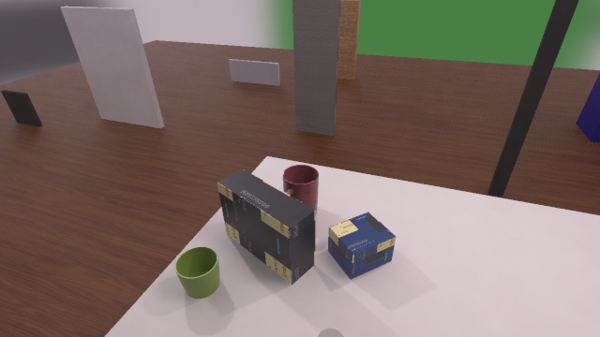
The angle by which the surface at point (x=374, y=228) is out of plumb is 90 deg.
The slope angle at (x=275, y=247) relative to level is 90 deg.
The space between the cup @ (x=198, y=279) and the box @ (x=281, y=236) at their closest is 0.064 m.
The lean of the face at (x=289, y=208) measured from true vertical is 90 deg.
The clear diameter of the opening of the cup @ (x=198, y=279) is 0.061 m.
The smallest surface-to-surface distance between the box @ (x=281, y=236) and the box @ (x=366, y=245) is 0.035 m.
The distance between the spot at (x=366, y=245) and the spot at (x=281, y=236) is 0.137 m.
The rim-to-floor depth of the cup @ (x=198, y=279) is 0.051 m.
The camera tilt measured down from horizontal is 32 deg.
